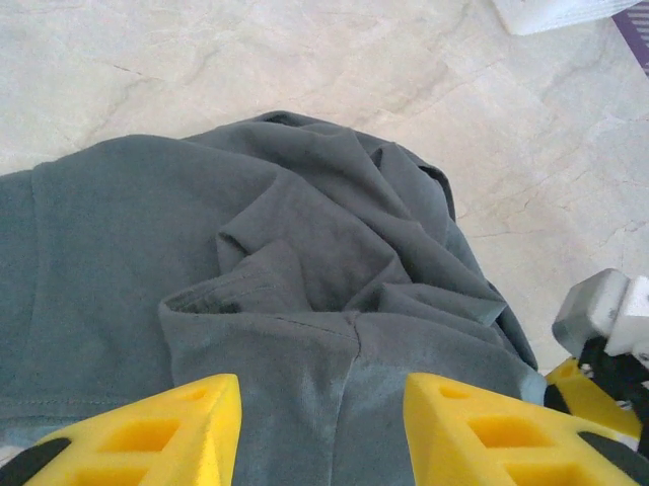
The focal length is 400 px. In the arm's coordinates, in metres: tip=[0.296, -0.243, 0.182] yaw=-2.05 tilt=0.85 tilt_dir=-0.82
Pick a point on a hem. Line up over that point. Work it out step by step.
Hem: pixel (81, 402)
Where the gripper would land: (252, 389)
Gap right in the picture ≈ -0.068 m
Gap up in the picture ≈ -0.005 m
Picture right, in the arm's axes = (cos(yaw), sin(yaw)) = (cos(-2.05), sin(-2.05)) = (-0.461, -0.887)
Picture up, in the arm's axes = (-sin(yaw), cos(yaw)) = (0.887, -0.461)
Move = gap right × picture right + gap up × picture up = -0.068 × (-0.461, -0.887) + (-0.005) × (0.887, -0.461) = (0.027, 0.063) m
New position = tip + move = (0.296, -0.243) + (0.027, 0.063) = (0.323, -0.180) m
Length of the move = √(0.027² + 0.063²) = 0.069 m
Lined up already (within 0.02 m)? 0.069 ≥ 0.02, so no
